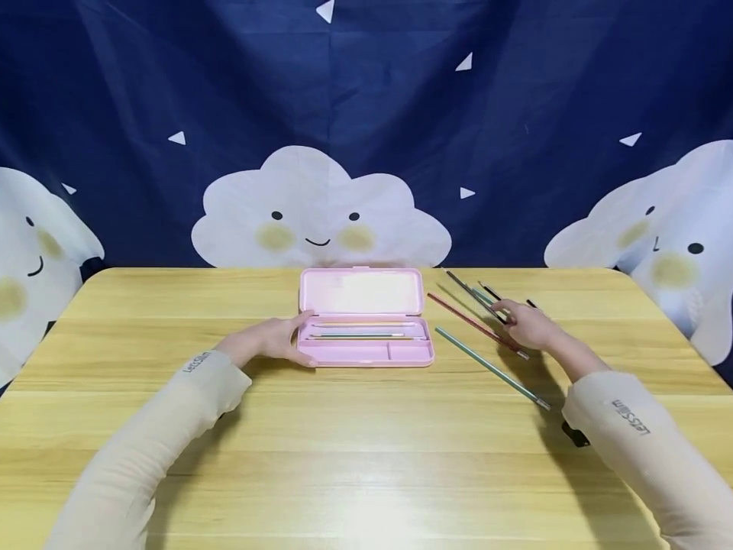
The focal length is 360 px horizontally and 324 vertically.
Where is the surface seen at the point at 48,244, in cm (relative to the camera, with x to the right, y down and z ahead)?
(-52.4, -5.6, 54.0)

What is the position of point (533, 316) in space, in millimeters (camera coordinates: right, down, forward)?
(220, 61, 502)

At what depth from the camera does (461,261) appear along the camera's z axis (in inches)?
26.98

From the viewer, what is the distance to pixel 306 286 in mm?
585

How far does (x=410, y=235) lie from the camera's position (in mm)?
634

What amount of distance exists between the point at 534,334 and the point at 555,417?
124 mm

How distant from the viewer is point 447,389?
505 millimetres

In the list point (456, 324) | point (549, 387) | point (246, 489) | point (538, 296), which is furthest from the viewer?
point (538, 296)

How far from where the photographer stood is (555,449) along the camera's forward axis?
45.5cm

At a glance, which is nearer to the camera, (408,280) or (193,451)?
(193,451)

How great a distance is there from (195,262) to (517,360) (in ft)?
1.90

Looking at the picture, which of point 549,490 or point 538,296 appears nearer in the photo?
point 549,490

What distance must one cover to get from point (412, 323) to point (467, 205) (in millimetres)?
232

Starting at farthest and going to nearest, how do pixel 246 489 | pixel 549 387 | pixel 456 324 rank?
1. pixel 456 324
2. pixel 549 387
3. pixel 246 489

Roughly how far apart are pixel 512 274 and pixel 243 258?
49.7 centimetres

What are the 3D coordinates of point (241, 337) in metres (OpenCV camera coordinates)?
(-0.158, 0.088, 0.436)

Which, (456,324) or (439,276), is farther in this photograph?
(439,276)

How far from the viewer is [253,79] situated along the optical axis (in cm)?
41.7

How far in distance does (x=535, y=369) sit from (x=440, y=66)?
1.527ft

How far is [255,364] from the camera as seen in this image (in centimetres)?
51.1

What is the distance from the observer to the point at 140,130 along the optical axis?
1.534ft

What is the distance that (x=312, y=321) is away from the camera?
56.6cm

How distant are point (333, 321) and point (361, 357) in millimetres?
81
